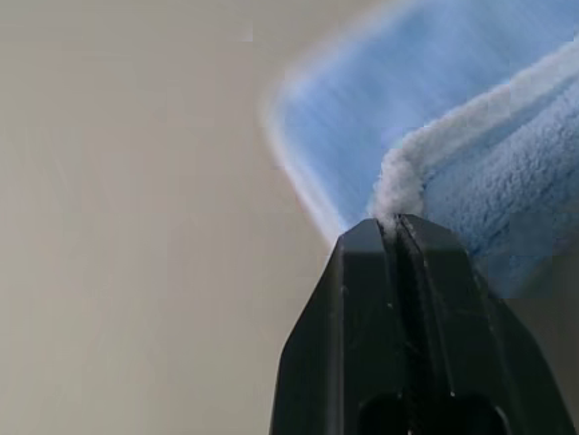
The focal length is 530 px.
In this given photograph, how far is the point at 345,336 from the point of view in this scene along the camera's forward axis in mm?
64

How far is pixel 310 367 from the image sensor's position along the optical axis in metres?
0.063

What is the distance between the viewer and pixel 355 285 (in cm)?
7.0

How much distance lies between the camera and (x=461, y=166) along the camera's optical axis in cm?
10.7

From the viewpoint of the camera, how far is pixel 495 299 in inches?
2.73

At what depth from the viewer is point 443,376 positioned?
0.060 m

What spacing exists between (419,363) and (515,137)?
6.2 cm

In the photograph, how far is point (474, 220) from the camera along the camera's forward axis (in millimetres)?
108

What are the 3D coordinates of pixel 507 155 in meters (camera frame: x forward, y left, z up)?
(0.107, -0.046, 0.013)

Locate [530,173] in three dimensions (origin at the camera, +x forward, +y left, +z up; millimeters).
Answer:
(108, -51, 9)

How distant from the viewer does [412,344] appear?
0.072 meters

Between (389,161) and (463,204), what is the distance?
1.9cm

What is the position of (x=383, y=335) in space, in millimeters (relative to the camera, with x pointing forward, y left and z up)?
(64, -11, -14)

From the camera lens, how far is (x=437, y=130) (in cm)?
10.7
